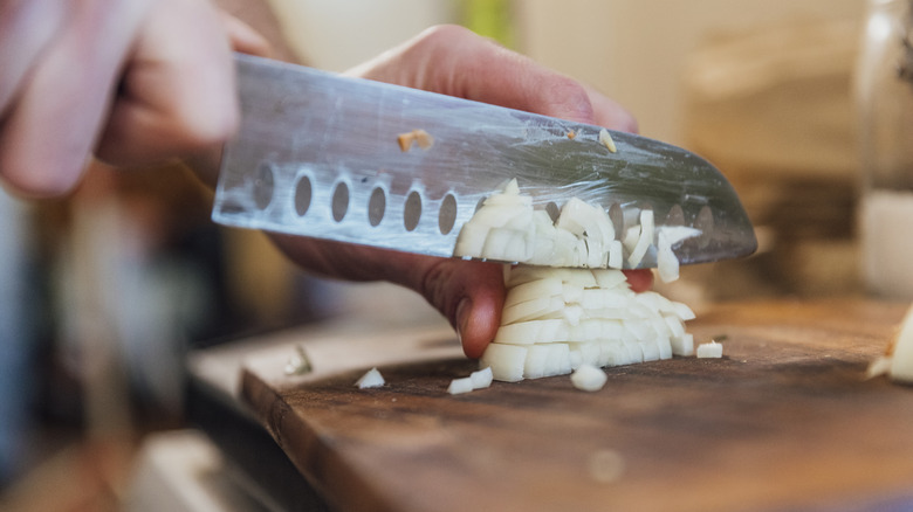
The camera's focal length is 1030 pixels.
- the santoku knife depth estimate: 34 cm
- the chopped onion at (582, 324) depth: 35 cm
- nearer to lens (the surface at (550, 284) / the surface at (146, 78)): the surface at (146, 78)
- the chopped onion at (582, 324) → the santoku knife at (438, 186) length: 7 cm
